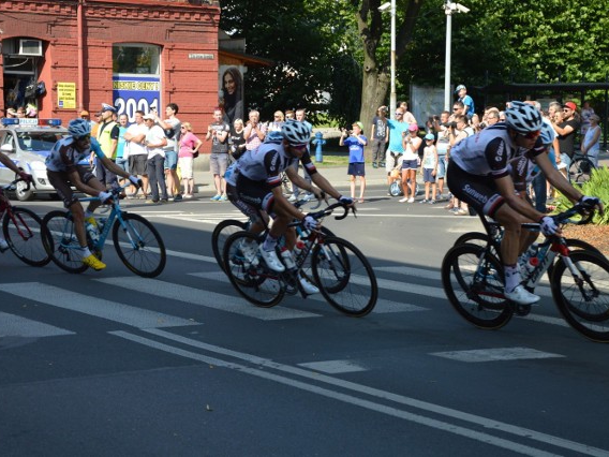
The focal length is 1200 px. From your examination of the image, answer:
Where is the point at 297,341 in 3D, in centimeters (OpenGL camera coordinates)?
(-5, -85, -904)

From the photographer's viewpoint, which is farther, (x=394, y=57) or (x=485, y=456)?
(x=394, y=57)

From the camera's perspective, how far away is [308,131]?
1027 cm

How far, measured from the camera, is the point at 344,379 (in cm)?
772

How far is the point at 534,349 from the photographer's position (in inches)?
348

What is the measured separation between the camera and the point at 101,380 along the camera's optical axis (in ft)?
25.1

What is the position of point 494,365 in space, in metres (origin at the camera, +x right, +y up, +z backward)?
(1.31, -0.94, -8.25)

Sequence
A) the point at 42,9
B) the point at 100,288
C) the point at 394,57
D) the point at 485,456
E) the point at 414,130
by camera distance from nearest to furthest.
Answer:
1. the point at 485,456
2. the point at 100,288
3. the point at 414,130
4. the point at 42,9
5. the point at 394,57

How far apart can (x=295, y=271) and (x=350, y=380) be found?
2896mm

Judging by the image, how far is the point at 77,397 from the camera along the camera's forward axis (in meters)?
7.17

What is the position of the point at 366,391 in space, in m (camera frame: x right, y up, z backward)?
(0.38, -1.00, -7.40)

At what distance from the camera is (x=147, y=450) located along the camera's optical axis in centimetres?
606

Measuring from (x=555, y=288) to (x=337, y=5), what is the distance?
182ft

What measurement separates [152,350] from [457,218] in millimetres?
11908

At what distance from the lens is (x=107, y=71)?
109ft

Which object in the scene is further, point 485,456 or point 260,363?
point 260,363

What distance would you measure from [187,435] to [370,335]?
3.21 metres

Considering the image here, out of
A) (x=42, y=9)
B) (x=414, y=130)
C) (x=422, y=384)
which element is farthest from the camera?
(x=42, y=9)

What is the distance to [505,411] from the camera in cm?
693

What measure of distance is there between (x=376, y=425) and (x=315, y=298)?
4709mm

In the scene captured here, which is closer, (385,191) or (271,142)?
(271,142)

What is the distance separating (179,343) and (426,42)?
46.0 meters

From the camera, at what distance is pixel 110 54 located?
1309 inches
